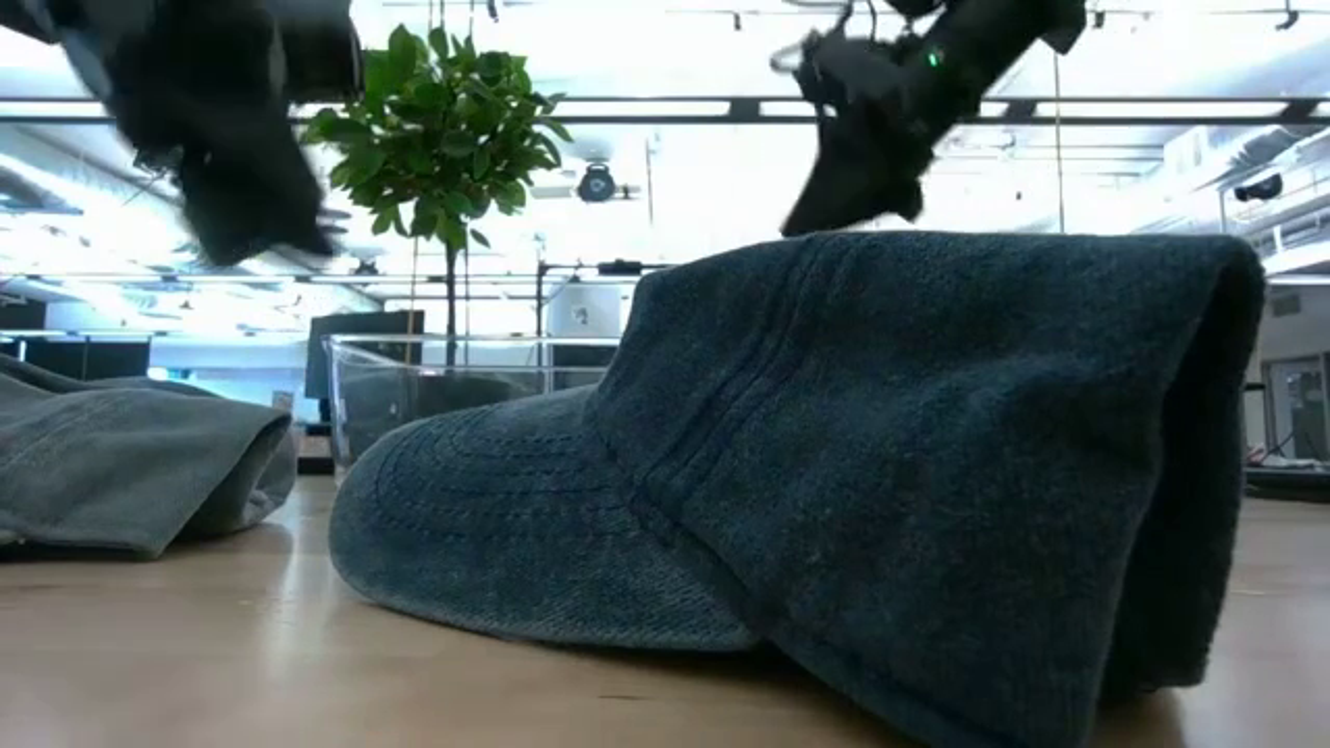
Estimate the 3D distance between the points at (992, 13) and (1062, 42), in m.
0.059
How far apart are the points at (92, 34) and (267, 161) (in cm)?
10.1
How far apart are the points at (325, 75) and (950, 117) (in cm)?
36.0
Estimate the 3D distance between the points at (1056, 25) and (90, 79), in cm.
52.0
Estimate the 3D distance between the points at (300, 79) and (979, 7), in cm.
38.4
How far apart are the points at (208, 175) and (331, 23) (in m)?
0.090
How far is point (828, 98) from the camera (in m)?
0.481
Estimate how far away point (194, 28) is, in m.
0.252
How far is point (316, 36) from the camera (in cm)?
32.0
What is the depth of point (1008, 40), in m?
0.411
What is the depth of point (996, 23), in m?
0.406
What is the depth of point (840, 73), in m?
0.368
